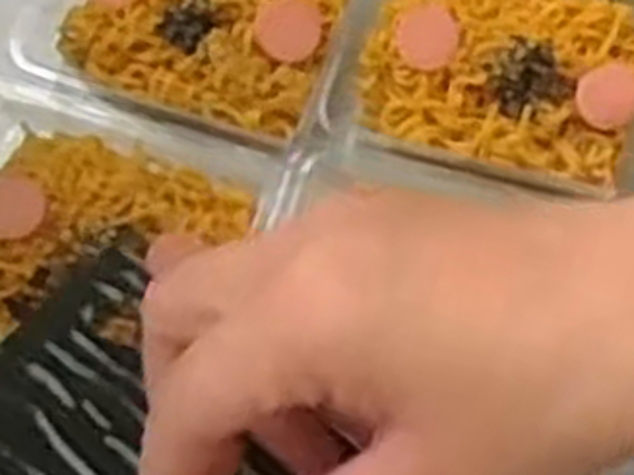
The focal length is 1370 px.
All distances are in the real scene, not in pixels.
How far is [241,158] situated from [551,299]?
0.824ft

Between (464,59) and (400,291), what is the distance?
24.9cm

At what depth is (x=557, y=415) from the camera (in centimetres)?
24.1

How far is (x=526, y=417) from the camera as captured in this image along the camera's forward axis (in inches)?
9.49

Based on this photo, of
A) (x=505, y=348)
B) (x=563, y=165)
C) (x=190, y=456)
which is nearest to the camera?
(x=505, y=348)

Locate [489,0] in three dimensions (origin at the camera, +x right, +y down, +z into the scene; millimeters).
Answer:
(63, -86, 492)

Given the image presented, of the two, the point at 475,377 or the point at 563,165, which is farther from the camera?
the point at 563,165

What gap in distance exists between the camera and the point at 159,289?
0.931ft

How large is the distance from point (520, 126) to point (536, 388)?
24.2 centimetres

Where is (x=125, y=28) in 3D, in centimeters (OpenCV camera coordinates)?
(-6.8, -7.5, 49.1)

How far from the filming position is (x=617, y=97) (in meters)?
0.470

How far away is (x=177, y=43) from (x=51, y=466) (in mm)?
218

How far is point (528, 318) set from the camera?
241 millimetres

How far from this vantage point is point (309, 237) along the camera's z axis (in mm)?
254

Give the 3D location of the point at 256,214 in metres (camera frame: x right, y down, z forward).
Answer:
(-0.020, -0.008, 0.463)

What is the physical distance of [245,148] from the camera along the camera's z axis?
484 mm

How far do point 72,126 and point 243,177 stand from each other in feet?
0.206

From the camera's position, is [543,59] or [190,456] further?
[543,59]

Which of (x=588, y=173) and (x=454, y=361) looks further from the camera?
(x=588, y=173)

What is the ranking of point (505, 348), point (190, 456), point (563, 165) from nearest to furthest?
point (505, 348)
point (190, 456)
point (563, 165)

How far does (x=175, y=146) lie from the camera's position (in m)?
0.480

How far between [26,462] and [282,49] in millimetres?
222

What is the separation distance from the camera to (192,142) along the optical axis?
1.584ft
